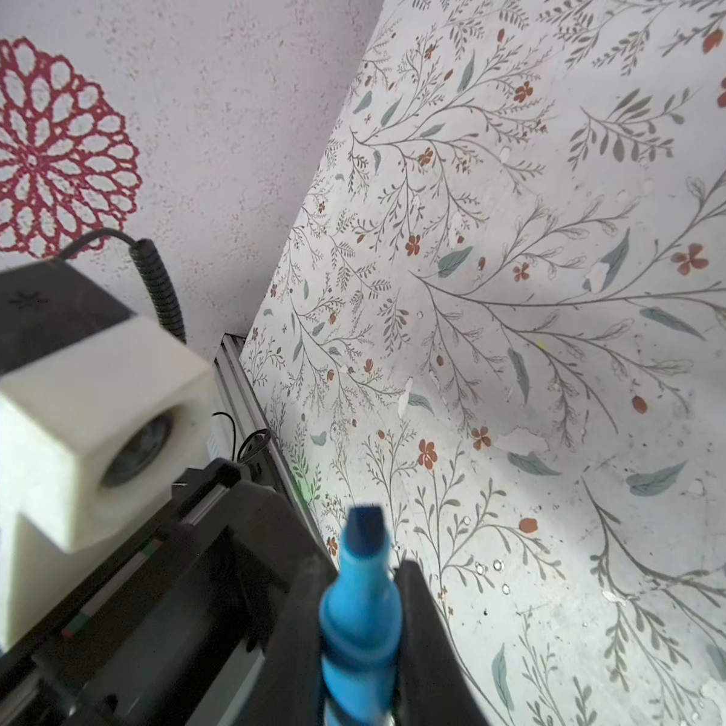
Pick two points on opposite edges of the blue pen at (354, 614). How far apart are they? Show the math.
Actual span ~ 1.4 cm
Edges: (319, 614), (402, 614)
Apparent span = 402 - 319 = 83 px
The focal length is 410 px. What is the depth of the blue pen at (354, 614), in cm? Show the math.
Depth = focal length * actual span / apparent span = 410 * 1.4 / 83 = 6.9 cm
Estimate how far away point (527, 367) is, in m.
0.25
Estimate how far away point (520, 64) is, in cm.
29.5
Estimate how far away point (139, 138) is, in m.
0.48
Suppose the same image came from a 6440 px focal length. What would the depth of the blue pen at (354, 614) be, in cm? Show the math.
Depth = focal length * actual span / apparent span = 6440 * 1.4 / 83 = 108.6 cm
